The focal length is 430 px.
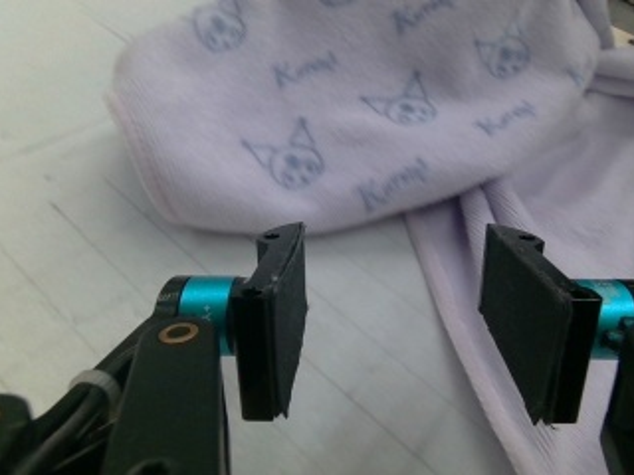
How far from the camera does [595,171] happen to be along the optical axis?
202mm

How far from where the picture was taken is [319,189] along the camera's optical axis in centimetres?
15.7

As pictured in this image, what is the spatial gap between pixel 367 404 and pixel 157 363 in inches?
3.08

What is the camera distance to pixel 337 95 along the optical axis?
169mm

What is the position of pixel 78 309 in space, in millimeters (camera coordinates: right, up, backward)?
(-71, -22, -134)

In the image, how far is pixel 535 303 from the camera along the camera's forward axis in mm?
75

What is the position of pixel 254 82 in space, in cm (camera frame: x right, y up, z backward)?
(-2.3, 5.9, -16.5)

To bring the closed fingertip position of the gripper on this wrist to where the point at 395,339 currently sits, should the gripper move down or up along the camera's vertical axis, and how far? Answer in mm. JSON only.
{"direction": "down", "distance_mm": 26}

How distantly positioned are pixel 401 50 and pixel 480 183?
63mm

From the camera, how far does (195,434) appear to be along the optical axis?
0.052 meters

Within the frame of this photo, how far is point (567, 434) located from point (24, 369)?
5.93 inches

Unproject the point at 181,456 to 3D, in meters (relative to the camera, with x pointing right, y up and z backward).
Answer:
(-0.015, -0.024, -0.049)

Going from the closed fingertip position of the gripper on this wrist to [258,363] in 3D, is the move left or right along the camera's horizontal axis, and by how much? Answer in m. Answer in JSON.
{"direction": "left", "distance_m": 0.029}

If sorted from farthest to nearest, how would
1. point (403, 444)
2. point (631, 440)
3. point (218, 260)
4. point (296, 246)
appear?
point (218, 260), point (403, 444), point (296, 246), point (631, 440)

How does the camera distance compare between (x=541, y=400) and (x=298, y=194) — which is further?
(x=298, y=194)

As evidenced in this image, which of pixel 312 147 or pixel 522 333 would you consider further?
pixel 312 147

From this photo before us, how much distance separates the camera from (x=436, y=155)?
162 mm

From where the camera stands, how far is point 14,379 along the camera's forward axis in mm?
119

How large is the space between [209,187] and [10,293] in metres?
0.066

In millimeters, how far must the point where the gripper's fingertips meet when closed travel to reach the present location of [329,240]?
53

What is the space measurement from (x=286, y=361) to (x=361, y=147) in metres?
0.105

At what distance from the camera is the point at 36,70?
20.7 cm

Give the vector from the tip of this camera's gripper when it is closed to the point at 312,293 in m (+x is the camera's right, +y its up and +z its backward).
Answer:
(-0.021, -0.012, -0.035)

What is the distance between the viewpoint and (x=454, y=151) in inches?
6.44

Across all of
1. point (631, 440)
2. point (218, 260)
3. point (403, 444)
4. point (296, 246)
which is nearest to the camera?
point (631, 440)
